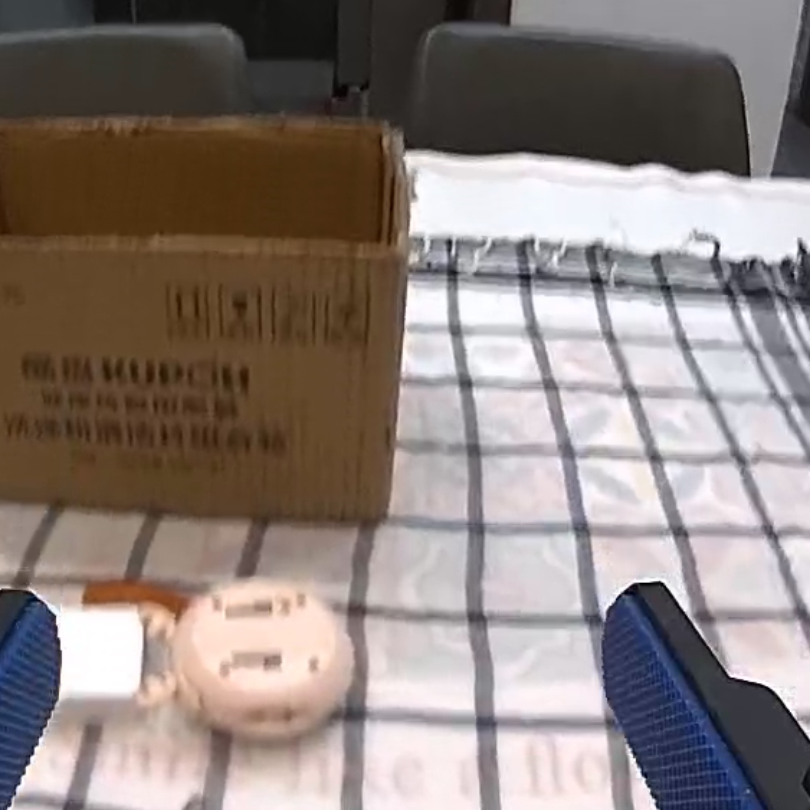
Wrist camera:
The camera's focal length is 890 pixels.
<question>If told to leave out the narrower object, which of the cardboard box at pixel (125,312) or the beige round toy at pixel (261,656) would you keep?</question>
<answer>The cardboard box.</answer>
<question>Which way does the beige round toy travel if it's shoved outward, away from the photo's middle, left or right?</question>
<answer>Left.</answer>
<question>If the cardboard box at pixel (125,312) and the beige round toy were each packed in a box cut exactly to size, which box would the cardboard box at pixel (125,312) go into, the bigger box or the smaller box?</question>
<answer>The bigger box.</answer>
